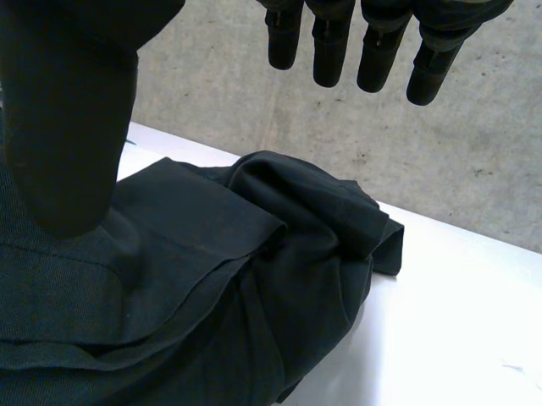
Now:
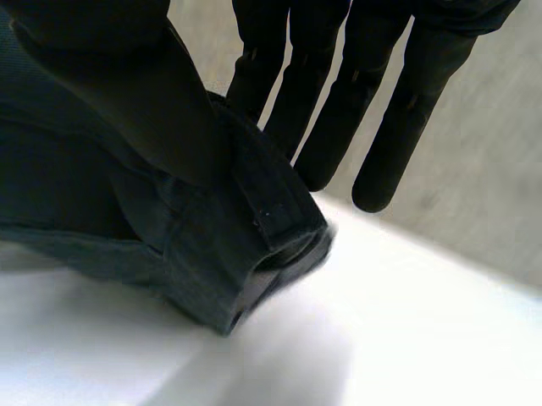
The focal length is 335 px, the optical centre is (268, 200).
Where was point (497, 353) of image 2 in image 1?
[420, 278]
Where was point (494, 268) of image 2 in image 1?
[425, 210]
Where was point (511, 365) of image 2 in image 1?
[431, 285]
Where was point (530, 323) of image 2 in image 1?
[453, 251]
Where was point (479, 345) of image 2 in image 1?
[405, 273]
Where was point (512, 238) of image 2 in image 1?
[437, 181]
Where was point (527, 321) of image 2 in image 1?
[450, 250]
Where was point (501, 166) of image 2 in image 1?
[420, 117]
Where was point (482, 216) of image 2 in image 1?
[409, 164]
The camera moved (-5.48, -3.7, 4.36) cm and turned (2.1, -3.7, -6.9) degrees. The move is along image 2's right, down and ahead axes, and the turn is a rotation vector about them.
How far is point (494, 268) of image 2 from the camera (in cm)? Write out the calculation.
Same point in image 1: (425, 210)
Lens distortion: small
With the camera's turn undone = (425, 210) rotated by (-2.1, 3.7, 6.9) degrees = (449, 244)
Parallax in x = 449 - 494 = -45 px
Pixels from centre = 449 - 268 = 181 px
Depth = (focal length · move right - pixels from centre · move ahead) / parallax = (335 · (-5.48) - 181 · 4.36) / (-45) = (-1835.8 - 789.16) / (-45) = -2624.96 / (-45) = 58.3 cm
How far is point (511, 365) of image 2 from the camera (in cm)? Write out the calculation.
Same point in image 1: (431, 285)
Lens distortion: small
With the camera's turn undone = (431, 285) rotated by (-2.1, 3.7, 6.9) degrees = (448, 323)
Parallax in x = 448 - 511 = -63 px
Pixels from centre = 448 - 268 = 180 px
Depth = (focal length · move right - pixels from centre · move ahead) / parallax = (335 · (-5.48) - 180 · 4.36) / (-63) = (-1835.8 - 784.8) / (-63) = -2620.6 / (-63) = 41.6 cm
